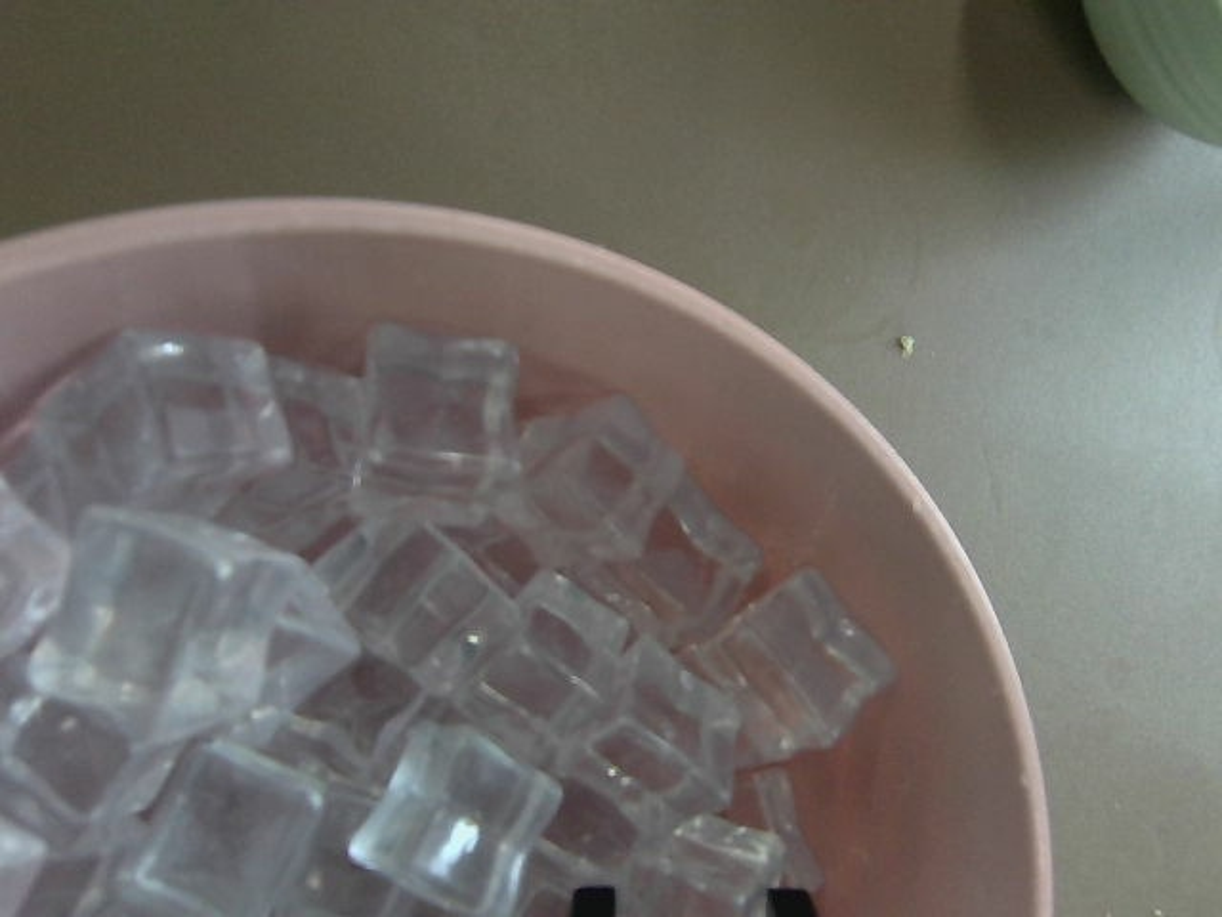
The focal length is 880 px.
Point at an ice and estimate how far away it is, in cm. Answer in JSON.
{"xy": [461, 816], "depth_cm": 14.2}
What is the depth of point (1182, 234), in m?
0.297
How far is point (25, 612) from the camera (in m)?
0.113
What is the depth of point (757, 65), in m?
0.234
